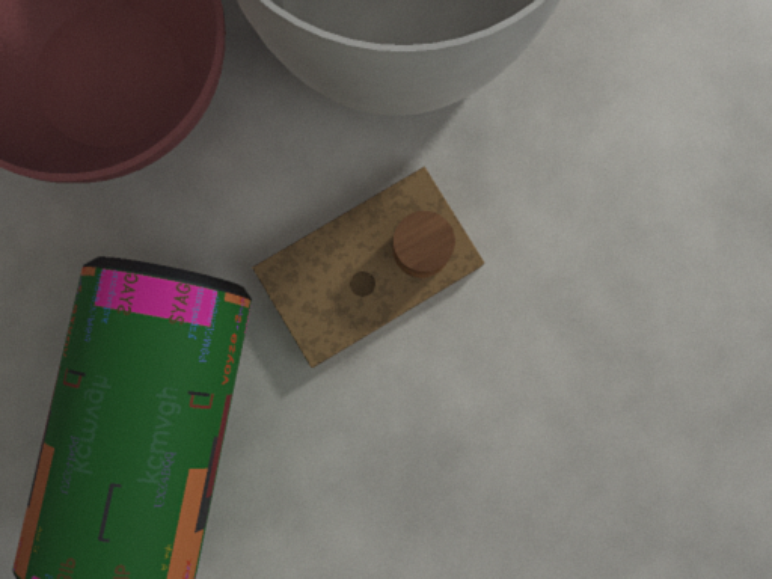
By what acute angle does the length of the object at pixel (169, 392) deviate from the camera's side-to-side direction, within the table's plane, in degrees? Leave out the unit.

80

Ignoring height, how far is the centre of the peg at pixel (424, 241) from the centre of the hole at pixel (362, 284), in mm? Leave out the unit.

30

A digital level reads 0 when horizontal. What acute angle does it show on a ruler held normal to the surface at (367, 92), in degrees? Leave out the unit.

5

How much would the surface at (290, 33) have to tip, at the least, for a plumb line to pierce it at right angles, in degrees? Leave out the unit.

90

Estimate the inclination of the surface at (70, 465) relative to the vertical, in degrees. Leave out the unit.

70

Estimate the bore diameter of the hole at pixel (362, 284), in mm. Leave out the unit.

11

